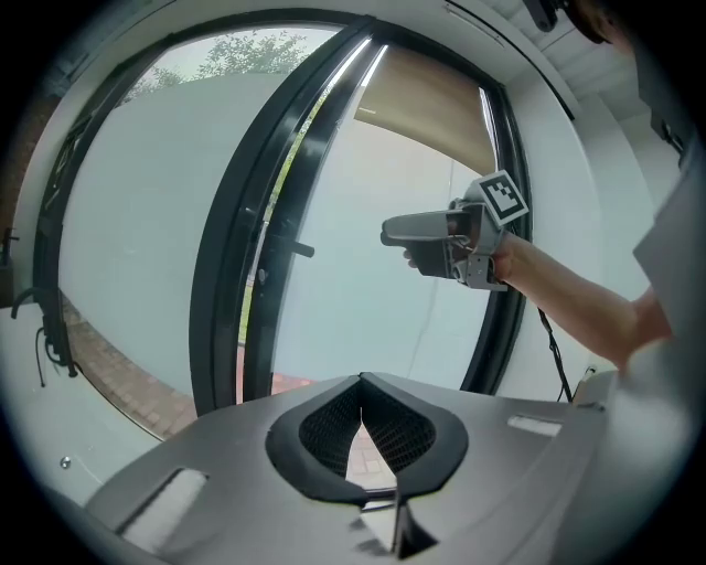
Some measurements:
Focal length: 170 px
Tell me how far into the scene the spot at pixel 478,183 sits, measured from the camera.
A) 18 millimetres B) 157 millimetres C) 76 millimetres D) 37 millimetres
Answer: B) 157 millimetres
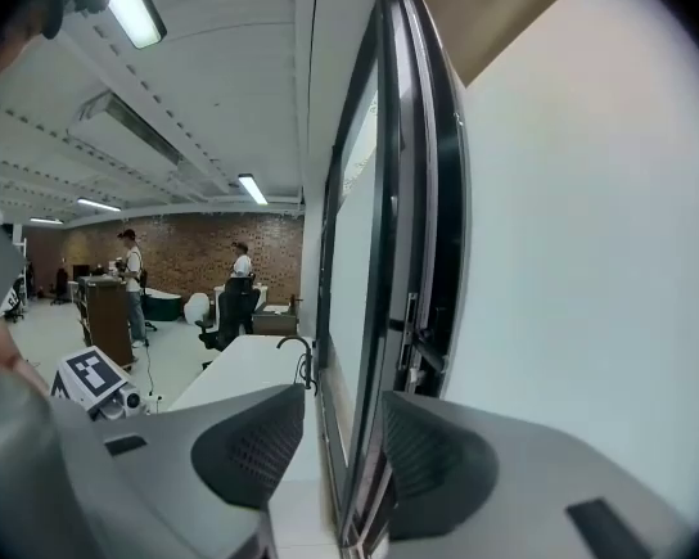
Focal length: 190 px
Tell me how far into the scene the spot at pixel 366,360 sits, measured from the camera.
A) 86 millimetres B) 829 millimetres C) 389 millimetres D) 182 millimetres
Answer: C) 389 millimetres
